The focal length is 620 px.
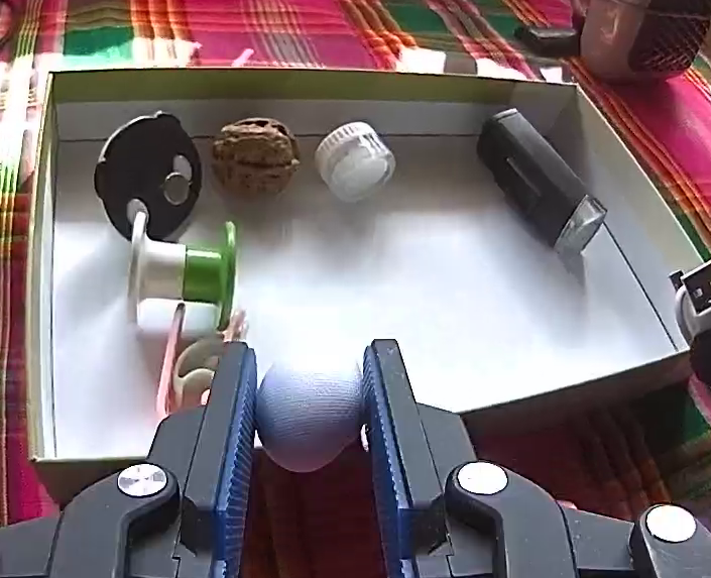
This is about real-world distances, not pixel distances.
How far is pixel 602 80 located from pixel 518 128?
0.168 metres

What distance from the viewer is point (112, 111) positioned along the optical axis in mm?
219

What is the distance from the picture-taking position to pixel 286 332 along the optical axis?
0.664ft

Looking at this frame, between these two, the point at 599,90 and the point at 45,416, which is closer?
the point at 45,416

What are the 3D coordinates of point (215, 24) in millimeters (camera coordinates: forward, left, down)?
(304, 74, -140)

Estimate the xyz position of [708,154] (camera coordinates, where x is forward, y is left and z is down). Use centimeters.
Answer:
(35.9, -23.7, -8.0)

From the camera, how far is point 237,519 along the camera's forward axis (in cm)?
8.5

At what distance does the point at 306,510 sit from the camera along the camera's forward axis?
0.557ft

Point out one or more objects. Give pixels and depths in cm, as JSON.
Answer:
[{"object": "black light", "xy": [540, 189], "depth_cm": 24.8}, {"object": "white box", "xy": [629, 183], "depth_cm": 26.0}, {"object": "black disc", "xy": [147, 172], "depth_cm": 19.6}, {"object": "walnut", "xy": [256, 156], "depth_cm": 21.5}, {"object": "small pale blue egg", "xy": [311, 417], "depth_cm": 11.3}, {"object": "white cap", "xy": [356, 159], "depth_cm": 22.6}]

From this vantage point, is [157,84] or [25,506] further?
[157,84]

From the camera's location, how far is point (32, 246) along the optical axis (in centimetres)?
15.5

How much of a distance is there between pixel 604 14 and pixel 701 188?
12.3 cm

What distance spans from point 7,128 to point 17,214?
0.164ft

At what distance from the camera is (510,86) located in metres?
0.271

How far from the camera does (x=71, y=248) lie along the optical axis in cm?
19.7

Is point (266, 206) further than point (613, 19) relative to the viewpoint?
No

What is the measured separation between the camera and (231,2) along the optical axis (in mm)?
317

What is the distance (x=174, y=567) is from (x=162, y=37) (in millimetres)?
270
